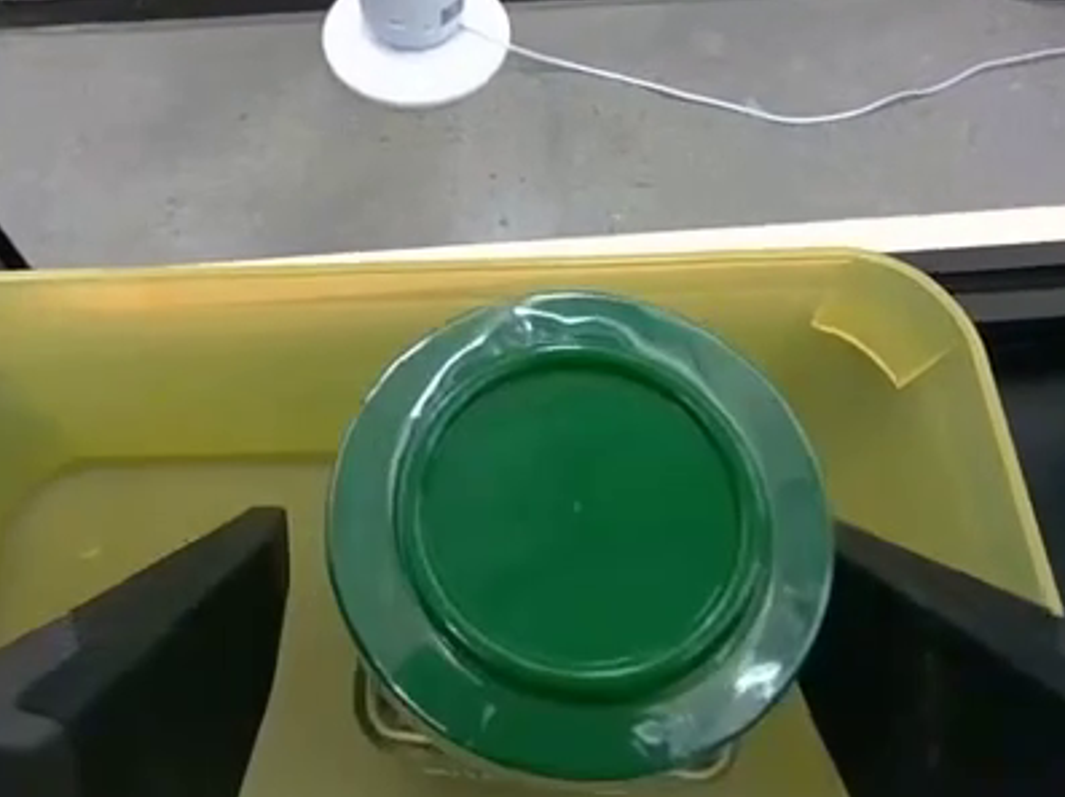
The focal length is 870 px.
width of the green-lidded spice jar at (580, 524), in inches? around 1.8 inches
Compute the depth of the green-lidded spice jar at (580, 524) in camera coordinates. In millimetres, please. around 77 millimetres
